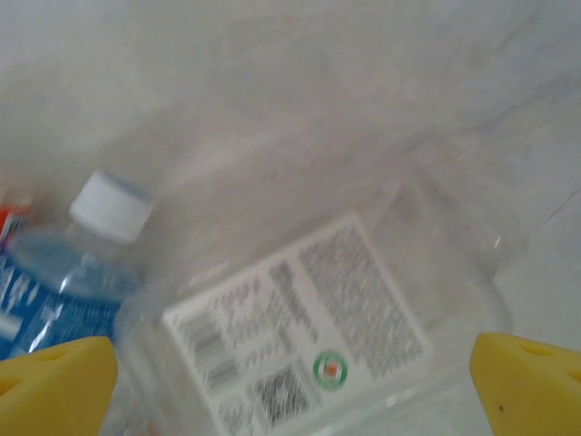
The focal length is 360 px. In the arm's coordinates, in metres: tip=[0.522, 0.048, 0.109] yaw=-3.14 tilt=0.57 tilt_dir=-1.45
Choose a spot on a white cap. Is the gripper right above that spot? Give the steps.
White cap: at (110, 207)
Spot straight below the gripper: (299, 325)
Gap right in the image ≈ -0.080 m
Gap up in the image ≈ 0.047 m
Image right, in the arm's axes = (cos(yaw), sin(yaw)) = (cos(-3.14), sin(-3.14)) = (-1.000, -0.002)
Image up, in the arm's axes = (-sin(yaw), cos(yaw)) = (0.002, -1.000)
Move = gap right × image right + gap up × image up = -0.080 × (-1.000, -0.002) + 0.047 × (0.002, -1.000) = (0.080, -0.047) m
New position = tip + move = (0.522, 0.048) + (0.080, -0.047) = (0.602, 0.001) m
Length of the move = √(0.080² + (-0.047)²) = 0.093 m
Lined up (within 0.02 m)? 0.093 ≥ 0.02, so no
